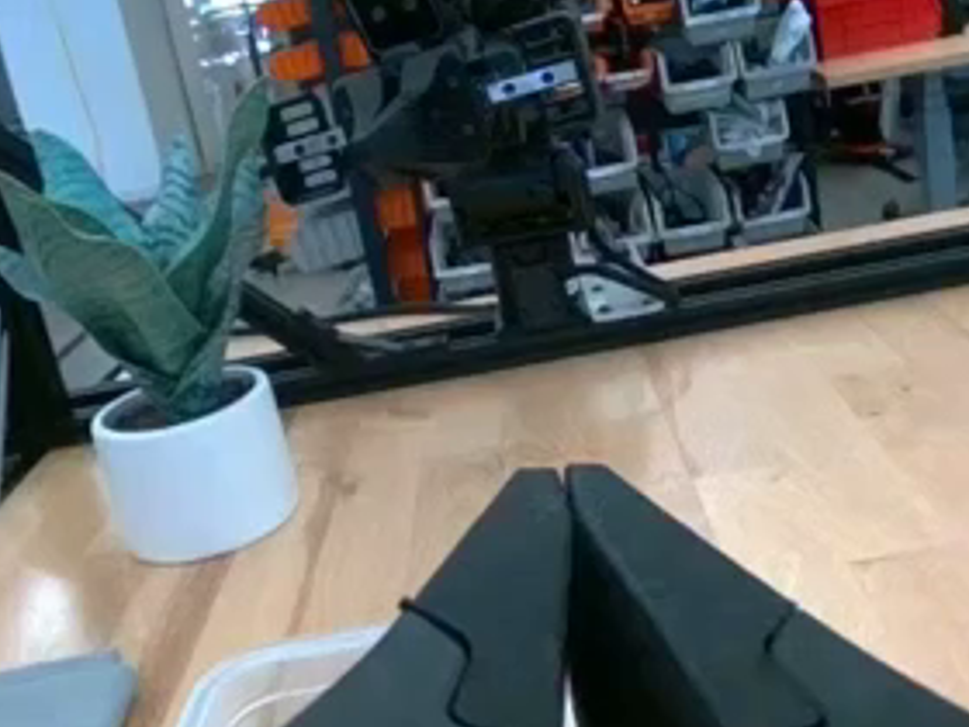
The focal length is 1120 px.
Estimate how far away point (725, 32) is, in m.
2.151
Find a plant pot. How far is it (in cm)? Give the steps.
Position in the image: (202, 476)
Opposite edges: (104, 490), (286, 446)
Size in pixels = √((286 − 104)² + (490 − 446)²) = 187 px
Real size ≈ 9.6 cm
Distance from the camera = focal length × real size ÷ size in pixels = 1120 × 9.6 ÷ 187 = 57.5 cm
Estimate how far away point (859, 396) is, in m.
0.601
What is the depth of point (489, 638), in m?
0.069
